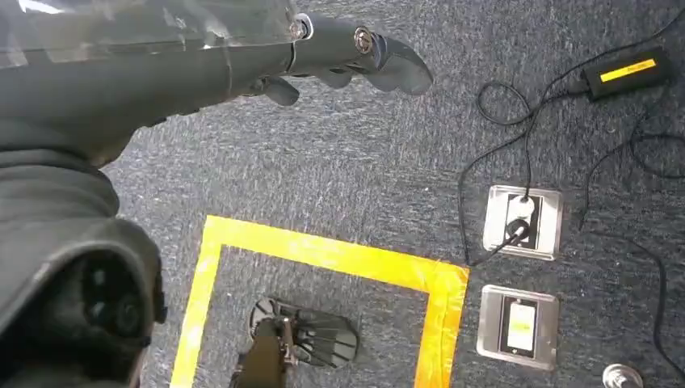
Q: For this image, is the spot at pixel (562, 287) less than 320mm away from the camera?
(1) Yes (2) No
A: (2) No
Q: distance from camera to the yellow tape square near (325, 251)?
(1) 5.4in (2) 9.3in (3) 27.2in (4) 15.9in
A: (3) 27.2in
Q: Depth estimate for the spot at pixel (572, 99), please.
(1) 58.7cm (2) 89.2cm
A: (1) 58.7cm
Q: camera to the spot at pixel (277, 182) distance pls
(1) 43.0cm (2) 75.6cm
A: (2) 75.6cm
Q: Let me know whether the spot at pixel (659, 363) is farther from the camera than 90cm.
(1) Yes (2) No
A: (2) No
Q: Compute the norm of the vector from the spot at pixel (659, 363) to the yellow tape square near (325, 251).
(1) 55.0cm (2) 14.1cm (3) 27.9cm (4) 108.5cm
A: (1) 55.0cm
